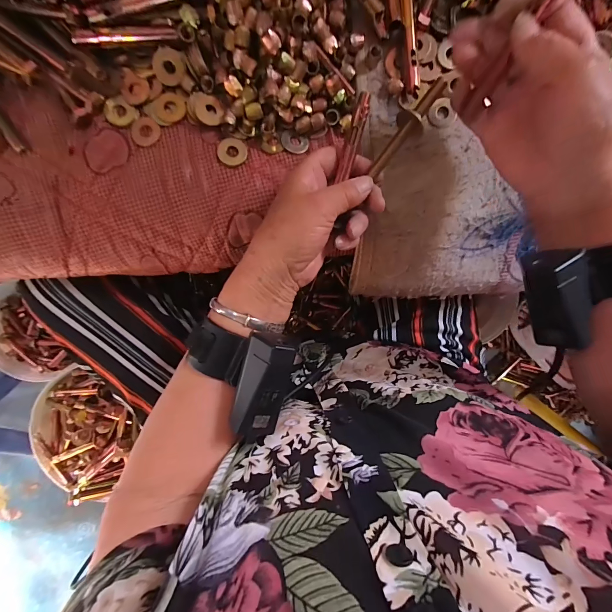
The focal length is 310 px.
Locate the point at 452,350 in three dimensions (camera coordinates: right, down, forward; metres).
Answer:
(0.170, 0.052, 0.366)

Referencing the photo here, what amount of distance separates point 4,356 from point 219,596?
2.208 feet

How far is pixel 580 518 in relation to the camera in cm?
15.1

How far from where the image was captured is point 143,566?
17.9cm

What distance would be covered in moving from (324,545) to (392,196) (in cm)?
25.4

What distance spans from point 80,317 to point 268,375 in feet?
0.789

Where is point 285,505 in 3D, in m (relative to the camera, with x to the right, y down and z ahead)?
(-0.012, 0.114, 0.180)

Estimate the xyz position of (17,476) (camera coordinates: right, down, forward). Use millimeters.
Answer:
(-689, 406, 751)

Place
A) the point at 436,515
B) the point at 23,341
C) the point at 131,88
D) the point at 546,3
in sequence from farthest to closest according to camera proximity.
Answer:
the point at 23,341, the point at 131,88, the point at 546,3, the point at 436,515

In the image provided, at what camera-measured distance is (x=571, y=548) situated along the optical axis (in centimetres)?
13.6

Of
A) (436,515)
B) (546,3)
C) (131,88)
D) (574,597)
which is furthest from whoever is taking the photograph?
(131,88)

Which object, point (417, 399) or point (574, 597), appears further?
point (417, 399)

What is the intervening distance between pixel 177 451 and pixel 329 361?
175 millimetres

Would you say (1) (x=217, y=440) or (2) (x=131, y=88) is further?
(2) (x=131, y=88)

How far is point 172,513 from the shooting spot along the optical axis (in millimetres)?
211

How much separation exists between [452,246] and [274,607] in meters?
0.295

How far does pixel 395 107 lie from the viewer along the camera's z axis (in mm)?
278

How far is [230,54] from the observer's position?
0.253 meters

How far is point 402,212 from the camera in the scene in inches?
10.92

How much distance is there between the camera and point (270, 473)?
0.654 ft

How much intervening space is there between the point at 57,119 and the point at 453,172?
1.127 feet

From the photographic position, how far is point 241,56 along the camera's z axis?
0.249m

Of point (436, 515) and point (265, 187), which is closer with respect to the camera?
point (436, 515)
